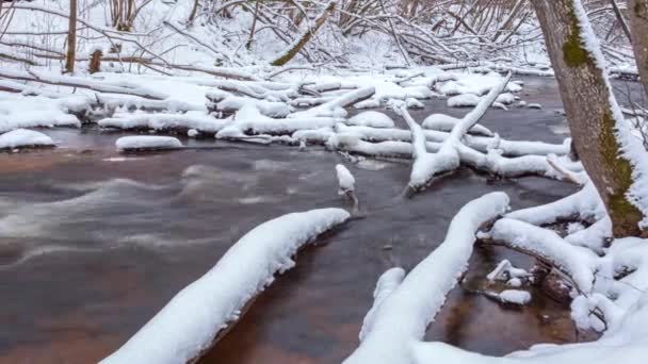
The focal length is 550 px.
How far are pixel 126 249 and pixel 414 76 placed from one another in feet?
28.0

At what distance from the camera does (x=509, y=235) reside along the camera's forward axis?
276cm

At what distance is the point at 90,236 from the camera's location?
129 inches

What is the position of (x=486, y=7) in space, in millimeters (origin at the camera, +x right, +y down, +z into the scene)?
(4810, -5157, 16406)

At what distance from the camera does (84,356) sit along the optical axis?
6.90 ft

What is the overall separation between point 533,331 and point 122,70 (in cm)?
748

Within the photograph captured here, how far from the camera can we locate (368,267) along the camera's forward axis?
3.01 m

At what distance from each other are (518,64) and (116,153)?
12.5 metres

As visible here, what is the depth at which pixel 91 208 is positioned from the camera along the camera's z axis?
3.78 metres

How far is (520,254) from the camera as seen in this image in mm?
3098

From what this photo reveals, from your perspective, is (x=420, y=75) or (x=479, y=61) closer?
(x=420, y=75)

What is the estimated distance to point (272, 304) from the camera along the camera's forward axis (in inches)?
98.8

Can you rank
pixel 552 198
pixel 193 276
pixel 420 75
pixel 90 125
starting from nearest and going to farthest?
pixel 193 276
pixel 552 198
pixel 90 125
pixel 420 75

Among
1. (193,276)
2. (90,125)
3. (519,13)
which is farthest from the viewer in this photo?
(519,13)

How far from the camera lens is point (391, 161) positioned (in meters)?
5.13

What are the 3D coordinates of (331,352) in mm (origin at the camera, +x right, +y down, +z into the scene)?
(32, 686, 2225)

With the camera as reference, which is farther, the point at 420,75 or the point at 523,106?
the point at 420,75

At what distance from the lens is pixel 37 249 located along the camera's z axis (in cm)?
306

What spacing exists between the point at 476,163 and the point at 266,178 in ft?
5.83

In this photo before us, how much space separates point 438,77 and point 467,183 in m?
6.43

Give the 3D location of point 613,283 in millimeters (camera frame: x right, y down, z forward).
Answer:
(1158, 407, 2219)

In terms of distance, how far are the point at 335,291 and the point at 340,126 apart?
3087mm
